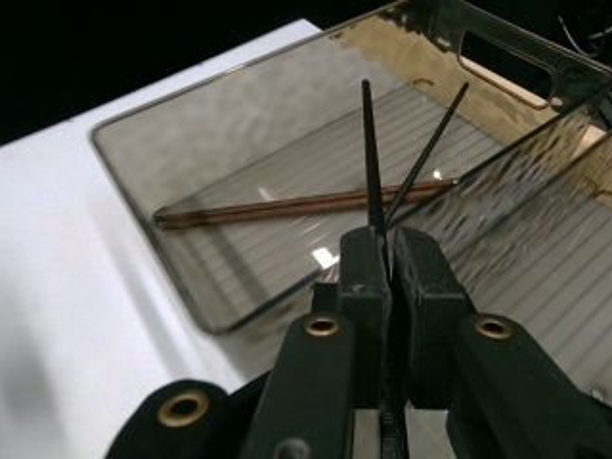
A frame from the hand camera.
1. The brown chopstick at 301,203 closer than pixel 574,190?
a: No b: Yes
a
2. Pixel 435,33 closer than pixel 352,270?
a: Yes b: No
b
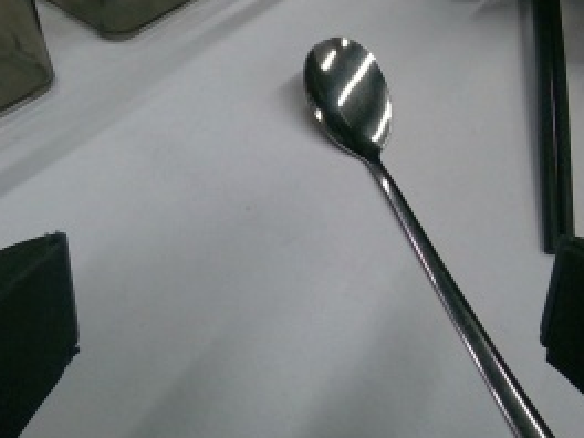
3. The spoon at 414,228 closer than pixel 478,118?
a: Yes b: No
a
4. Pixel 509,147 closer than pixel 388,363?
a: Yes b: No
b
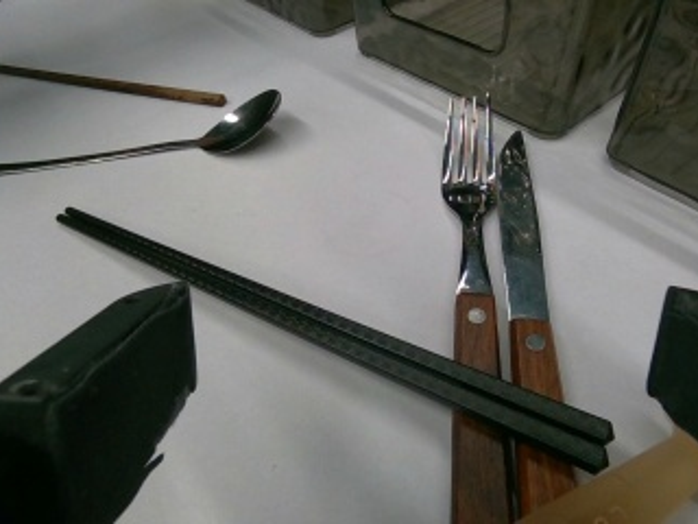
5. The wooden-handled fork at 470,219 closer than the spoon at 241,125?
a: No b: Yes
b
6. Pixel 254,151 closer than pixel 559,195?
a: No b: Yes
a
